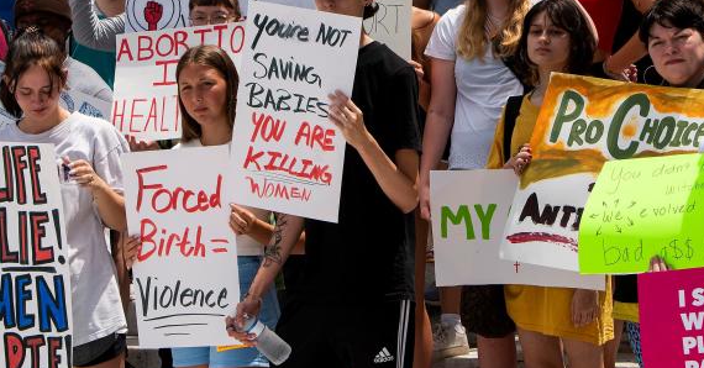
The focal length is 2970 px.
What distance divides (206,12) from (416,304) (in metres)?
1.81

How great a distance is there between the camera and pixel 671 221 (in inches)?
410

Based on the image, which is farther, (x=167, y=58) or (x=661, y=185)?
(x=167, y=58)

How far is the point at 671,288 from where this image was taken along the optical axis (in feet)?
33.2

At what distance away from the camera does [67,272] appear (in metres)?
12.2

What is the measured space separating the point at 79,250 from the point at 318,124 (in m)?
1.53

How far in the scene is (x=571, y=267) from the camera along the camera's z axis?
1135 centimetres

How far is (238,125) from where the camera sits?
11.5 metres

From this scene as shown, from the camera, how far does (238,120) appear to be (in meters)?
11.5

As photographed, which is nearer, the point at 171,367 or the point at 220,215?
the point at 220,215

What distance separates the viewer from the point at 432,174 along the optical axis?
39.5ft

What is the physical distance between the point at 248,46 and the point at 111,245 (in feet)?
5.85

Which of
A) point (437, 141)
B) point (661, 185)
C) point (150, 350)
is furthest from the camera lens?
point (150, 350)

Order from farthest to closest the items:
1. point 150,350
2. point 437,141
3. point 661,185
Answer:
point 150,350
point 437,141
point 661,185

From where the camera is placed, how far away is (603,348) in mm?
12447

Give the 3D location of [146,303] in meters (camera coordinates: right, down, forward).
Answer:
(-0.84, 0.49, 12.16)

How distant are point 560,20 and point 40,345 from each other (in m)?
2.50

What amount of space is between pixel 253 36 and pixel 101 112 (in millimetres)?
3027

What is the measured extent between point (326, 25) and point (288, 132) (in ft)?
1.50

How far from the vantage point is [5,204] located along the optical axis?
12309 millimetres

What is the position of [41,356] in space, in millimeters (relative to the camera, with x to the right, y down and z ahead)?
(-1262, 700, 12099)

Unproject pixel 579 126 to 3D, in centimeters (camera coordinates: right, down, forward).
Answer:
(89, -23, 1163)
